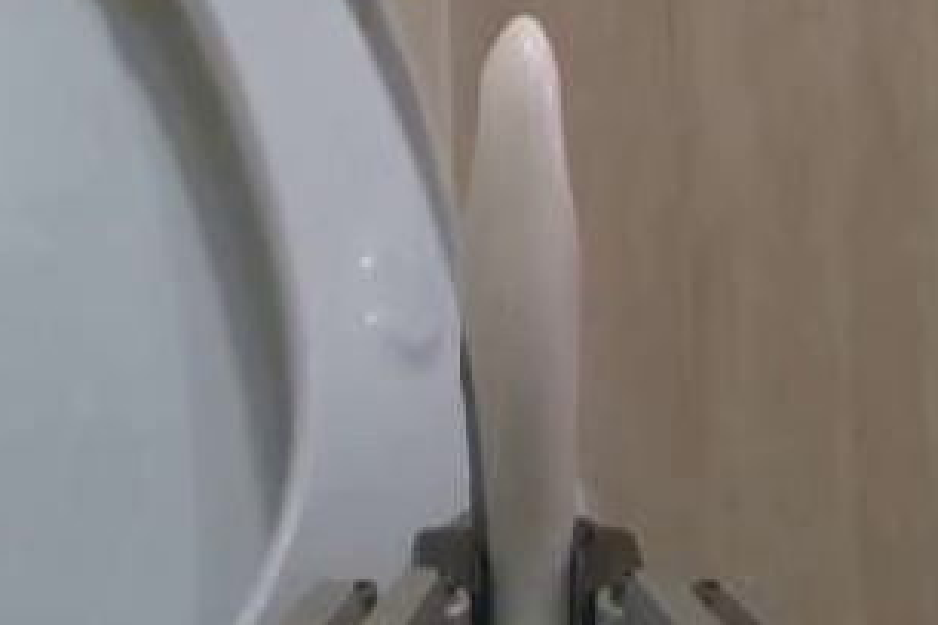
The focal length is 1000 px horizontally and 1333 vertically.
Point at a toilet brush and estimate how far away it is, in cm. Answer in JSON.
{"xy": [522, 261], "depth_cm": 16.7}
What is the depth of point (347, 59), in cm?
45.4
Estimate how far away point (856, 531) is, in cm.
60.4
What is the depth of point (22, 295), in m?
0.386
